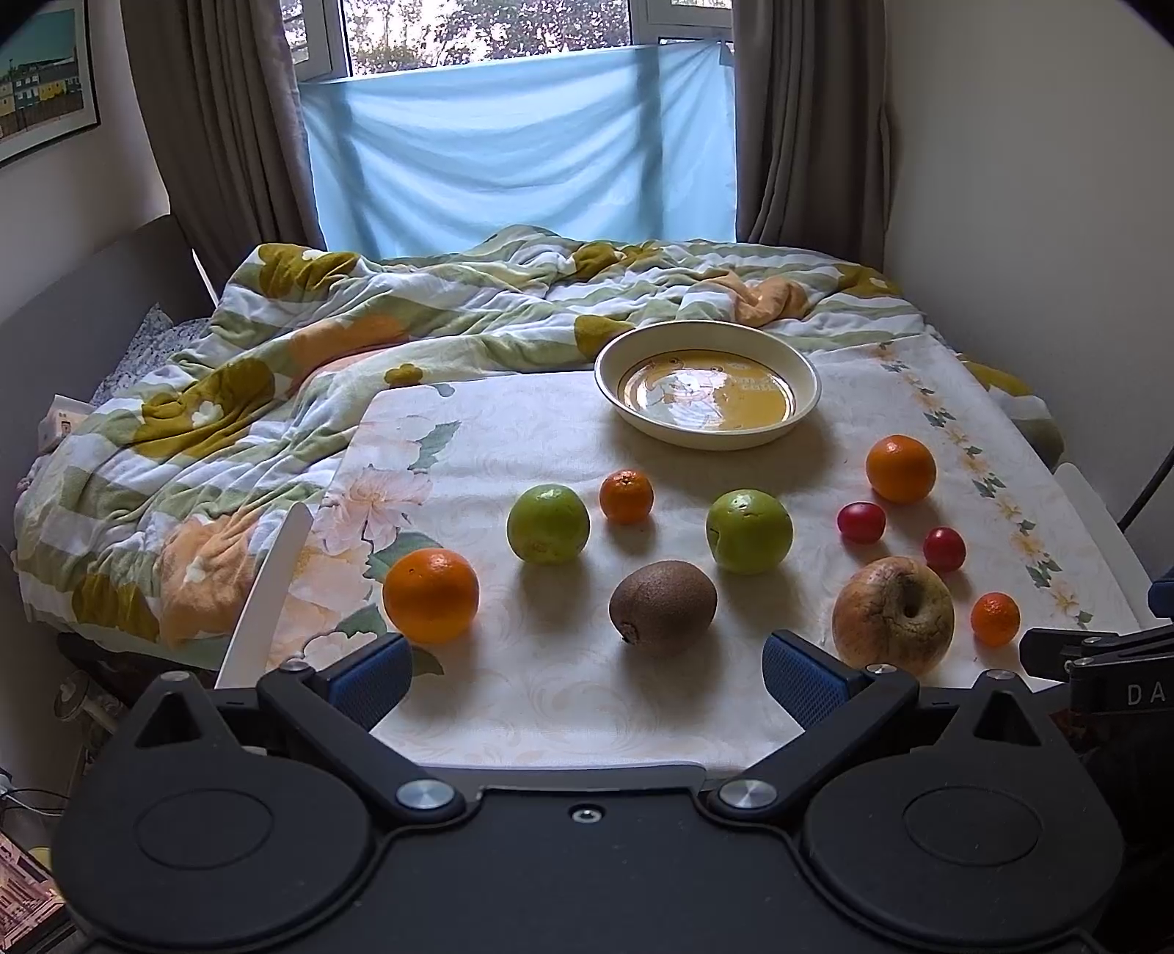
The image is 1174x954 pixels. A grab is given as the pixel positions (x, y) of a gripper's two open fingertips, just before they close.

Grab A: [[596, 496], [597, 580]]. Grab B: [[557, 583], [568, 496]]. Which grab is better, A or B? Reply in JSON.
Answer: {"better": "B", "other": "slips"}

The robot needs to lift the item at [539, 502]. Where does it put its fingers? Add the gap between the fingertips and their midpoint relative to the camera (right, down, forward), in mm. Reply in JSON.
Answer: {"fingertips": [[499, 547], [599, 527]], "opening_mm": 66, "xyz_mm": [-24, 16, 349]}

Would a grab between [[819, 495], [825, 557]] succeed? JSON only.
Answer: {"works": false, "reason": "misses"}

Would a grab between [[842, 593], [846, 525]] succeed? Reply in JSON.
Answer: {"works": false, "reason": "finger_hits_object"}

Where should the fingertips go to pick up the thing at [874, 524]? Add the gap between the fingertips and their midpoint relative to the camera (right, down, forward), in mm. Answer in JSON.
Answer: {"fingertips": [[814, 521], [900, 536]], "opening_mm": 65, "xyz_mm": [188, 11, 348]}

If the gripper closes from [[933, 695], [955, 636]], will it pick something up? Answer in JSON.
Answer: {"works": false, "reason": "misses"}

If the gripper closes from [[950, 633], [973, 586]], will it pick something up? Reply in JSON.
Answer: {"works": false, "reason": "slips"}

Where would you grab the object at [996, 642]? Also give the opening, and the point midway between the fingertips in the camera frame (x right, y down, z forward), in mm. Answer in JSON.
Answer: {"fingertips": [[939, 607], [1033, 625]], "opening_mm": 80, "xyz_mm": [262, 68, 282]}

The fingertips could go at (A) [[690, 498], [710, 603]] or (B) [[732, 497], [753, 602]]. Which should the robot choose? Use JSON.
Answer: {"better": "B", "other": "slips"}

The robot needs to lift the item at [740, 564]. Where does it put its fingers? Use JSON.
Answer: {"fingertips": [[701, 521], [786, 575]]}

